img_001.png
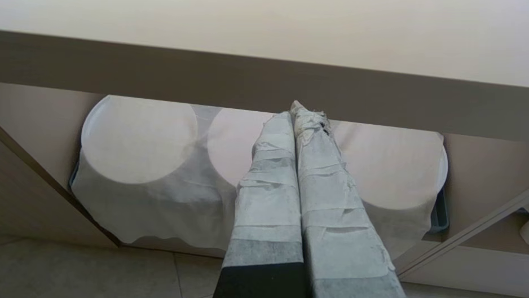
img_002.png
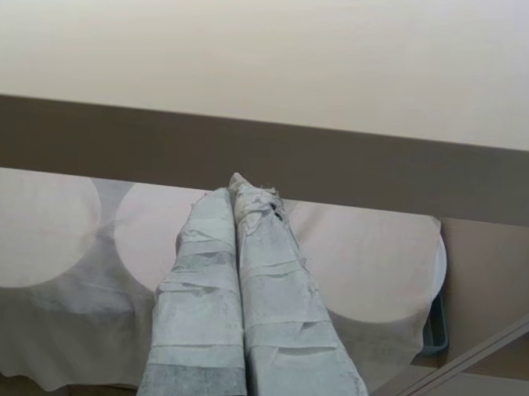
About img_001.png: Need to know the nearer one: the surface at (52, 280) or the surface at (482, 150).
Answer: surface at (482, 150)
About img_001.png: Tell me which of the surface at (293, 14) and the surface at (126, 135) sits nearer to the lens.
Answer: surface at (293, 14)
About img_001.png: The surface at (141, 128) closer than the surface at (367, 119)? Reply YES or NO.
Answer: NO.
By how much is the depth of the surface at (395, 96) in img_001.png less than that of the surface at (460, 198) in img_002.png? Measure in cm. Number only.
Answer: 5.6
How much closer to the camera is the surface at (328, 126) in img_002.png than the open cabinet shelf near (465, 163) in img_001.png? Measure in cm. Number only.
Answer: 35.4
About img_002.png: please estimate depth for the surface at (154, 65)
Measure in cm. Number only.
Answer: 35.4
